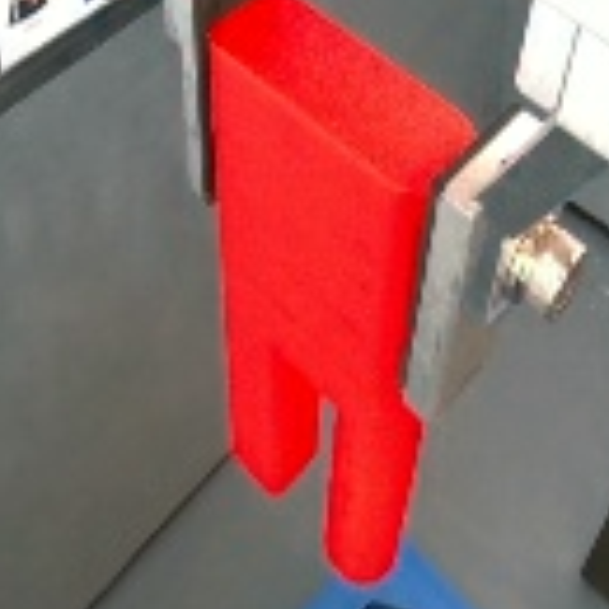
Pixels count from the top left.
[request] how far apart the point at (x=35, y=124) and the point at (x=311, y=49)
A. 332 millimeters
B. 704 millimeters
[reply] A
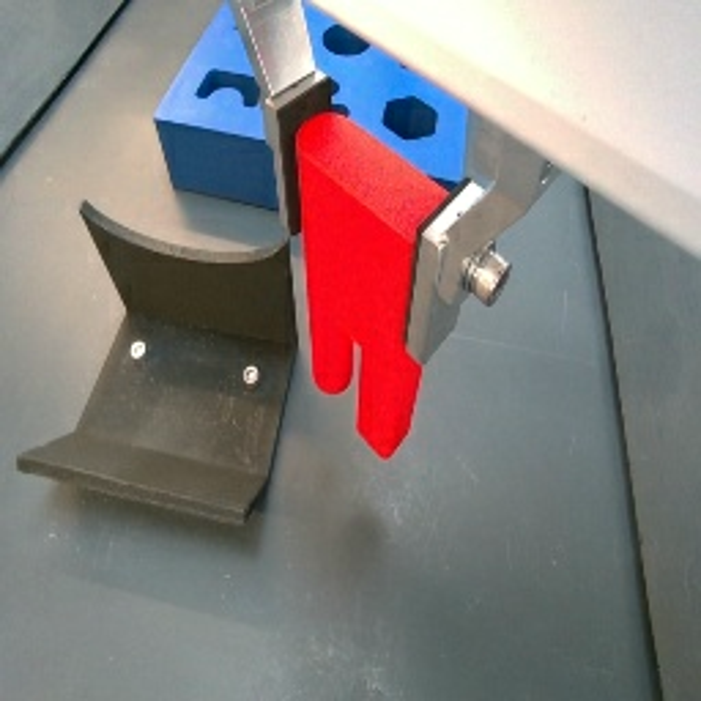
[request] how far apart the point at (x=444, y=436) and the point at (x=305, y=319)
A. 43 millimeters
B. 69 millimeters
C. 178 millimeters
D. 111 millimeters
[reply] D
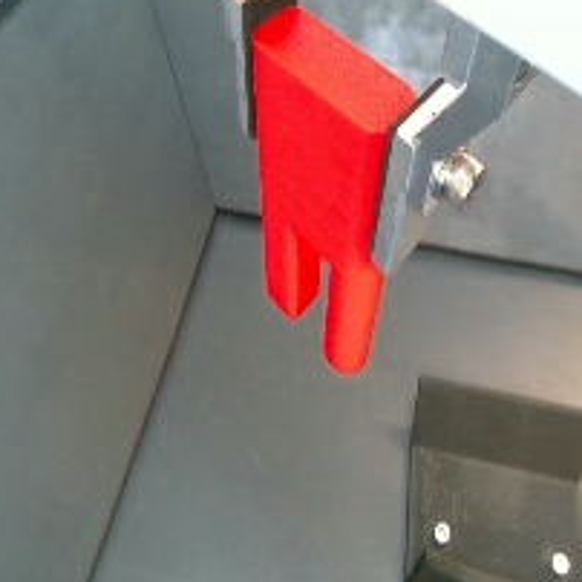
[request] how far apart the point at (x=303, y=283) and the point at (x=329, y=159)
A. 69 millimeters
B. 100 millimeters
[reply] A
